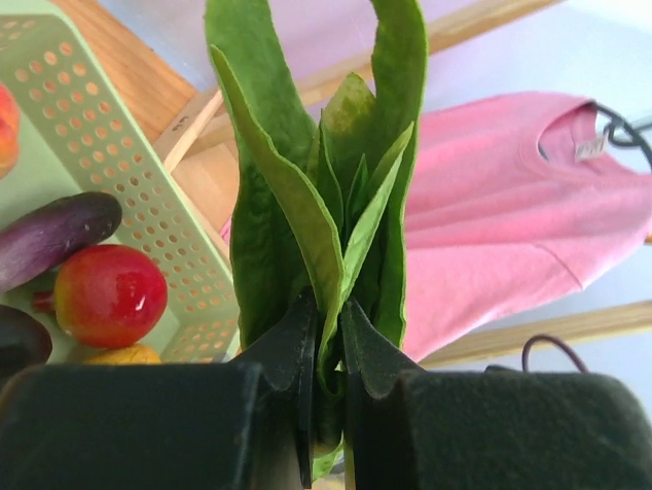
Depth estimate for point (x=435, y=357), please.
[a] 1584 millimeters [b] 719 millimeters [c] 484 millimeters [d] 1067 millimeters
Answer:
[b] 719 millimeters
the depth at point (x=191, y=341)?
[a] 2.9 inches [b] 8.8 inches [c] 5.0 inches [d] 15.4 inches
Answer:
[d] 15.4 inches
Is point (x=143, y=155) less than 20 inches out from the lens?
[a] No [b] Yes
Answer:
[b] Yes
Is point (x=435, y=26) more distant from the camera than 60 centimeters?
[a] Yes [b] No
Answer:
[b] No
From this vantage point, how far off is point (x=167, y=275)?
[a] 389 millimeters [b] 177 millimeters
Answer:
[a] 389 millimeters
